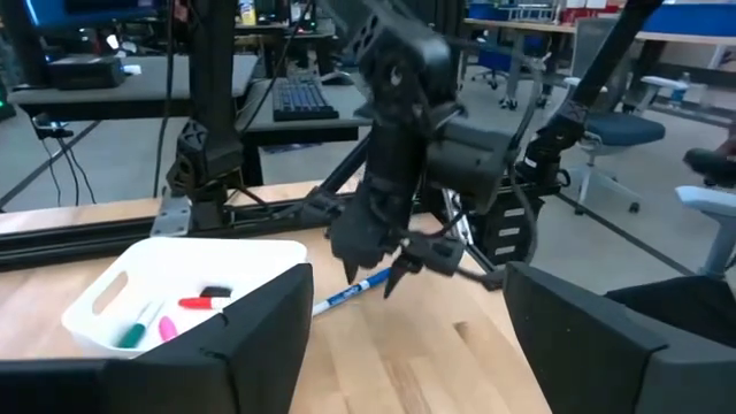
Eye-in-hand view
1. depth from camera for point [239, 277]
1.4ft
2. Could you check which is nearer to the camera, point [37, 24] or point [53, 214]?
point [53, 214]
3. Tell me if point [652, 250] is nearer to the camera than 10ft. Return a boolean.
true
